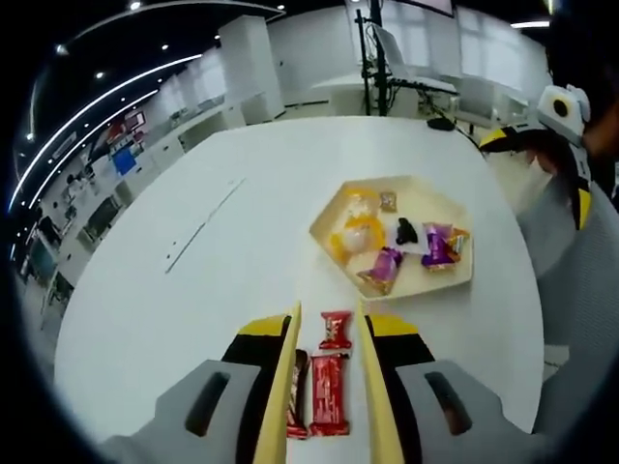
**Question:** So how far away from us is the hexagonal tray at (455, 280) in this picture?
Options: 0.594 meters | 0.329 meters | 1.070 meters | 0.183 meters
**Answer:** 0.183 meters

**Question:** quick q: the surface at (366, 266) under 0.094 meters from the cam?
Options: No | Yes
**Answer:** No

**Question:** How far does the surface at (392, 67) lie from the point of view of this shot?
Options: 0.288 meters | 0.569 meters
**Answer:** 0.569 meters

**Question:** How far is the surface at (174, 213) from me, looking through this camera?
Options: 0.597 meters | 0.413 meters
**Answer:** 0.413 meters

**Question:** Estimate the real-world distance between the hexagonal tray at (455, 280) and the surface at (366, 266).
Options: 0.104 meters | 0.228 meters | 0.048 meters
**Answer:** 0.104 meters

